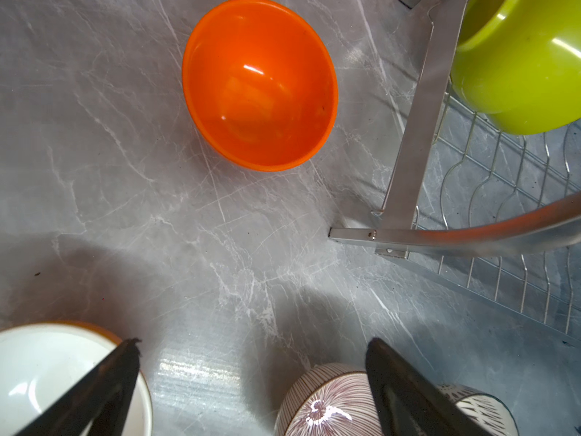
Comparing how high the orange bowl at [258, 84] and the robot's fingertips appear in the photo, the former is higher.
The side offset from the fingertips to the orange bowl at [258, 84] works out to 3 mm to the right.
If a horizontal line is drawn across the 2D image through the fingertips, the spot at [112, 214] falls above it.
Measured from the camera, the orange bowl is 197 mm away.
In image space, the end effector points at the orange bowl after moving up.
